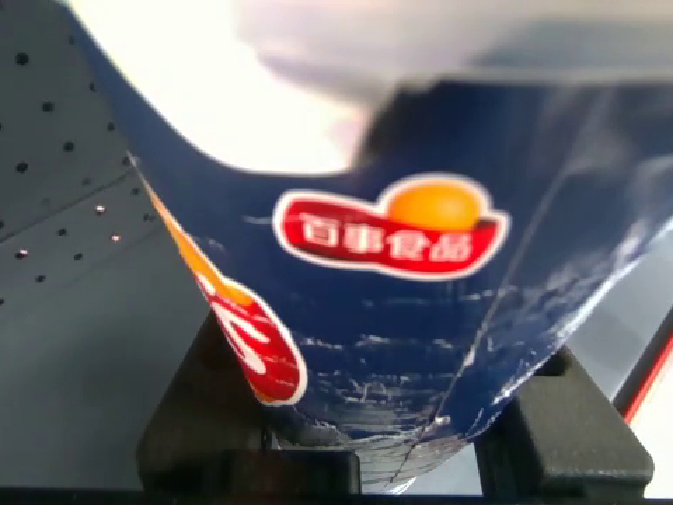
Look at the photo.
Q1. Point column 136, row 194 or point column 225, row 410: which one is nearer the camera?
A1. Point column 225, row 410

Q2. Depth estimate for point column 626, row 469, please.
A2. 6.4cm

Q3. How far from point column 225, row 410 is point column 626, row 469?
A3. 5.9cm

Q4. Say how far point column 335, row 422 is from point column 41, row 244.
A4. 27.3cm

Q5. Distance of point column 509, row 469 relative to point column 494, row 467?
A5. 0.5cm

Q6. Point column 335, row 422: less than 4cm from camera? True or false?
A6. False

